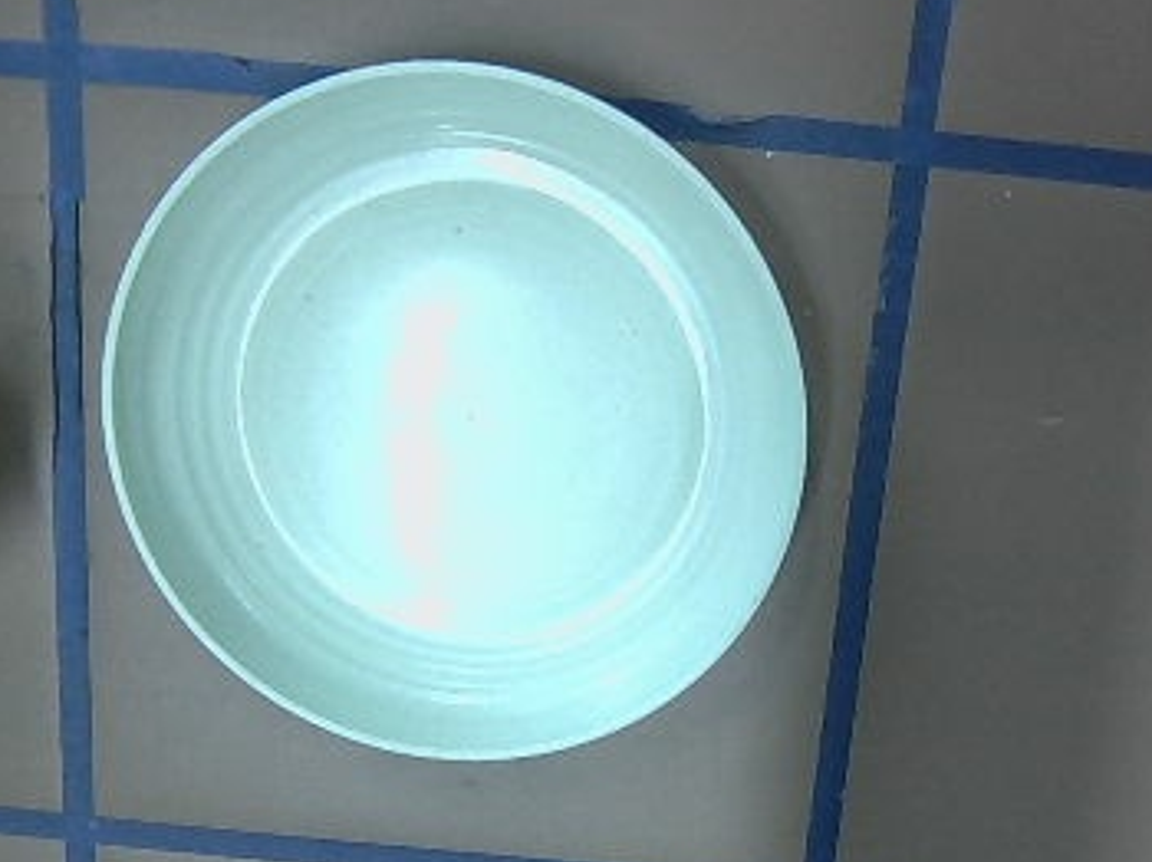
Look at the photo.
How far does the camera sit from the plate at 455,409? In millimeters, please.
443 mm
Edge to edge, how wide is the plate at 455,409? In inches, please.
7.6 in
